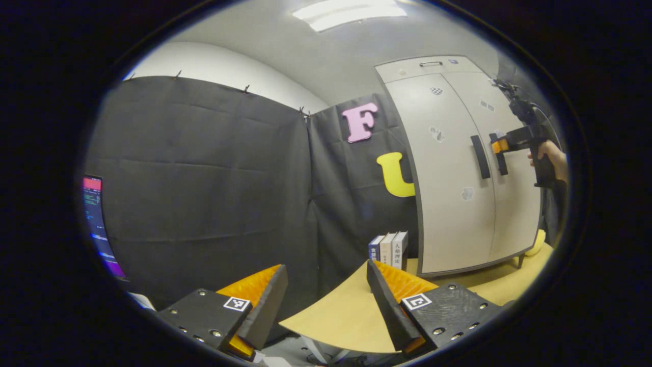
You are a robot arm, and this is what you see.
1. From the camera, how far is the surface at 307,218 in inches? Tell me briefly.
It's roughly 46.7 in from the lens.
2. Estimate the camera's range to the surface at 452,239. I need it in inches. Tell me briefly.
Its depth is about 15.0 in.
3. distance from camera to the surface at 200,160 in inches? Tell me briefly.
Approximately 25.0 in.
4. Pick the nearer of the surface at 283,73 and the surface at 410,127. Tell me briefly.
The surface at 410,127, by the look of it.
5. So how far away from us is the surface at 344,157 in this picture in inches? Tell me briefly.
Depth: 48.0 in.
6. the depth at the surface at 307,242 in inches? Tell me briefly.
That's 44.4 in.
